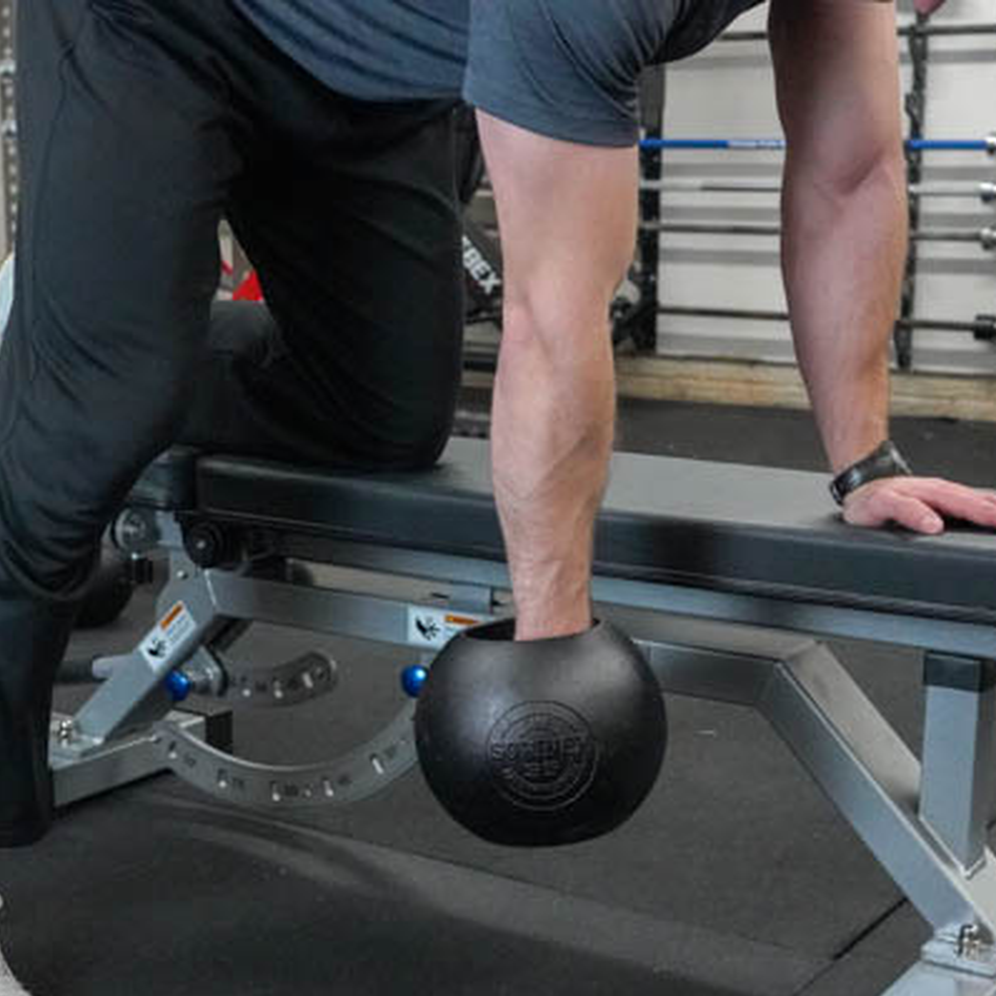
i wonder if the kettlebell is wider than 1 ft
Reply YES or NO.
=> NO.
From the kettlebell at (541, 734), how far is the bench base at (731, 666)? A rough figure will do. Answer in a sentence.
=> The estimated distance from the bench base at (731, 666) to the kettlebell at (541, 734) is 1 ft.
